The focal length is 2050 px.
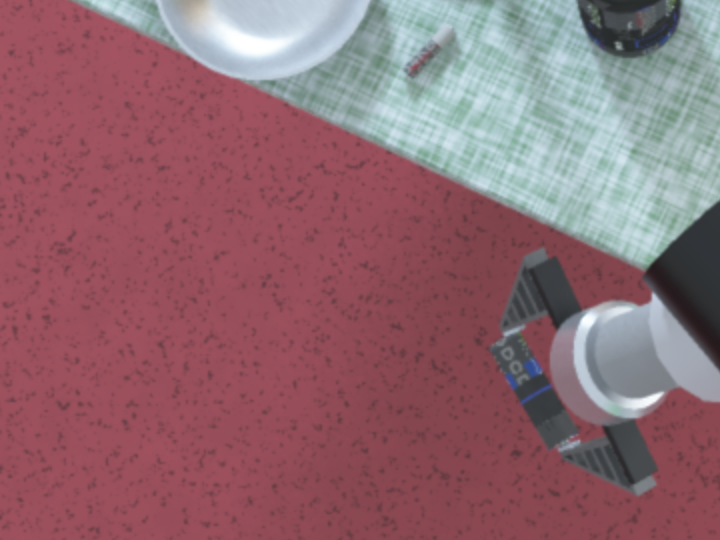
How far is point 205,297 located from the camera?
82.41 inches

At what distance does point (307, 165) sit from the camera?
209.2 cm

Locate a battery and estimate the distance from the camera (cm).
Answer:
(535, 391), 120.0 cm

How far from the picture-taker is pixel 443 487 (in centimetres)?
203.3

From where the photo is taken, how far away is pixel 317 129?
82.49 inches
